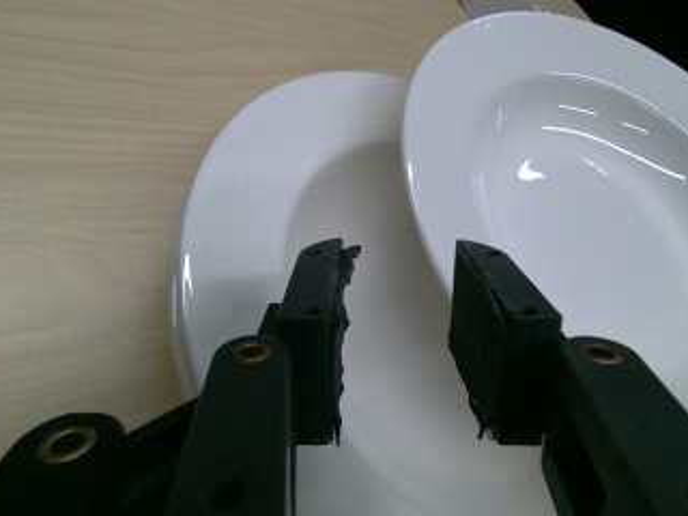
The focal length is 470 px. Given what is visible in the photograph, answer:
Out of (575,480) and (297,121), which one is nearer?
(575,480)

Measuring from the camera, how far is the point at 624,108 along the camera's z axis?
20.4 cm

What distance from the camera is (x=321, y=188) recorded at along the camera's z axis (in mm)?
162

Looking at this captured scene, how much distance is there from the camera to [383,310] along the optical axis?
0.573 feet

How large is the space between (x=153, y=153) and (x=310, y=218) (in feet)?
0.232

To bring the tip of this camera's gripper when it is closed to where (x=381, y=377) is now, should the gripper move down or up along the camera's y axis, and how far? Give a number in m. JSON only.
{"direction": "down", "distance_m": 0.034}

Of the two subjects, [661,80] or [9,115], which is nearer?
[9,115]

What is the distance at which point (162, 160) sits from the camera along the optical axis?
182 millimetres

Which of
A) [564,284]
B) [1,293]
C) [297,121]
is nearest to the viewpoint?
[1,293]

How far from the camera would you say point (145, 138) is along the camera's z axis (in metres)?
0.183

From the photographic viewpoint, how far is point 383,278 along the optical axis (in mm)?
181

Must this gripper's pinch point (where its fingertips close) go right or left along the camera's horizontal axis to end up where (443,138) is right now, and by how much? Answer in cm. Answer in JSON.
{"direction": "right", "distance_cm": 2.2}

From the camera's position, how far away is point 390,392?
16.1cm

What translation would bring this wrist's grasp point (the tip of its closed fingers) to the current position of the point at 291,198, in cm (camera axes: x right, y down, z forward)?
(-3.0, -2.6, 3.1)

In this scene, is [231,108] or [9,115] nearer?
[9,115]

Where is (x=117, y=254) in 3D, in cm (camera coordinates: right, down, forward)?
(-7.4, -0.1, 15.5)

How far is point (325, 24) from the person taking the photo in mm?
289

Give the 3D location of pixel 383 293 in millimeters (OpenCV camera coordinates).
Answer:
(15, 14, 178)

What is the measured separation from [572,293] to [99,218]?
178mm

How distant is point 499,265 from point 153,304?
111 millimetres

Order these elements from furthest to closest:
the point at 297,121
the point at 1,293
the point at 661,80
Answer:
the point at 661,80
the point at 297,121
the point at 1,293

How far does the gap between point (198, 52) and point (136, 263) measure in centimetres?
11.9

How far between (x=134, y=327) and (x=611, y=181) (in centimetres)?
20.5

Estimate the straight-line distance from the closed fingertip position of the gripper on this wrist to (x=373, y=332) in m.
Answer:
0.060

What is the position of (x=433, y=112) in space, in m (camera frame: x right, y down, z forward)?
(0.032, -0.052, 0.167)

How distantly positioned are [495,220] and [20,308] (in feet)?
0.536

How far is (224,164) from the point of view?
0.134m
